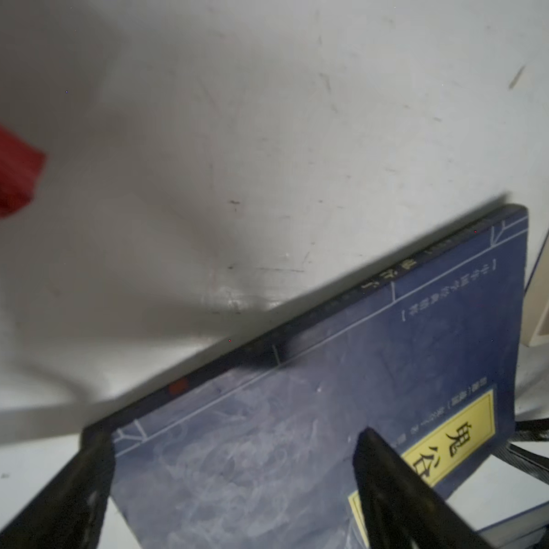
> Should a rope on the yellow label @ [449, 444] be pulled rightwards to centre it in the frame?
No
> Relative to the yellow label @ [449, 444], is a leftward gripper move in the camera view a move away from or toward it?
Away from
